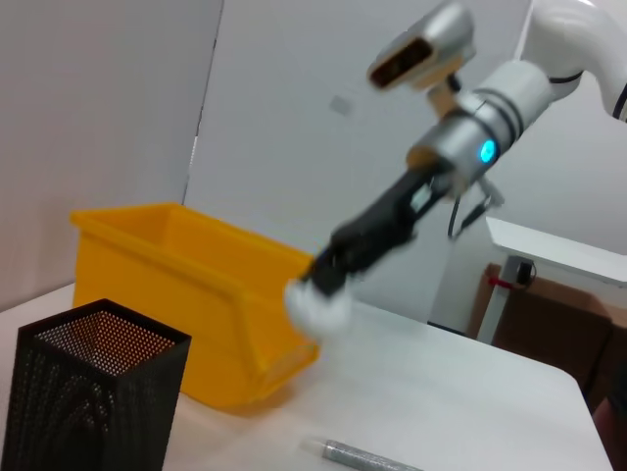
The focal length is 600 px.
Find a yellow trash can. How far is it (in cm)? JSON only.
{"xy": [206, 277], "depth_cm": 48.0}
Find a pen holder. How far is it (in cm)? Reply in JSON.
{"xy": [74, 390], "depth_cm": 33.1}
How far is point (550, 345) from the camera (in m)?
2.46
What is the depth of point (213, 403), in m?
0.51
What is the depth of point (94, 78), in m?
0.63
